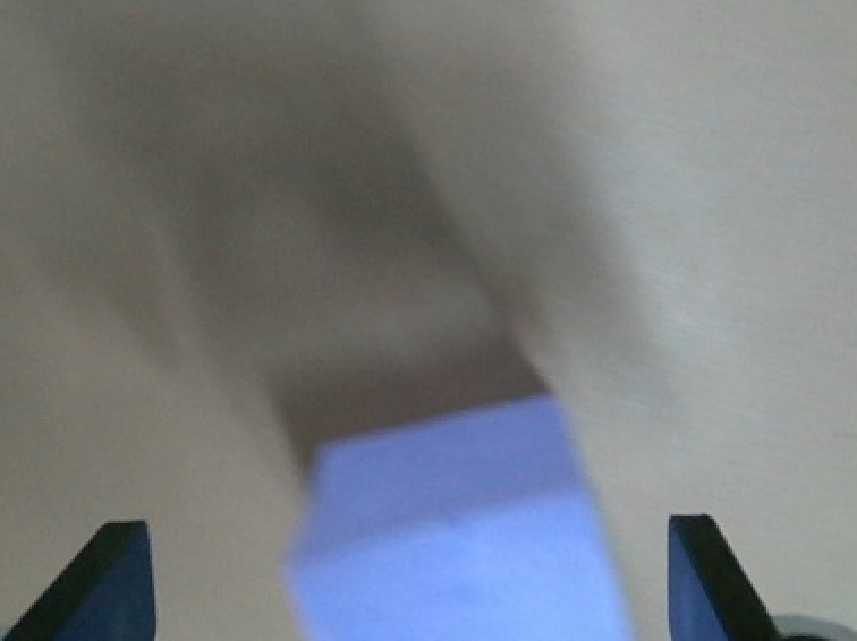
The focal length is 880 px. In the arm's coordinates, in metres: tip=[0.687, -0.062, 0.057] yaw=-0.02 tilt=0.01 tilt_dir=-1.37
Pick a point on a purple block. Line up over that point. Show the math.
Purple block: pixel (463, 596)
Spot straight below the gripper: (412, 528)
Gap right in the picture ≈ 0.009 m
Gap up in the picture ≈ -0.011 m
Picture right, in the arm's axes = (cos(yaw), sin(yaw)) = (cos(-0.02), sin(-0.02)) = (1.000, -0.020)
Picture up, in the arm's axes = (-sin(yaw), cos(yaw)) = (0.020, 1.000)
Move = gap right × picture right + gap up × picture up = 0.009 × (1.000, -0.020) + (-0.011) × (0.020, 1.000) = (0.009, -0.011) m
New position = tip + move = (0.687, -0.062) + (0.009, -0.011) = (0.696, -0.073) m
Length of the move = √(0.009² + (-0.011)²) = 0.014 m
Already lined up (within 0.02 m)? 0.014 < 0.02, so yes
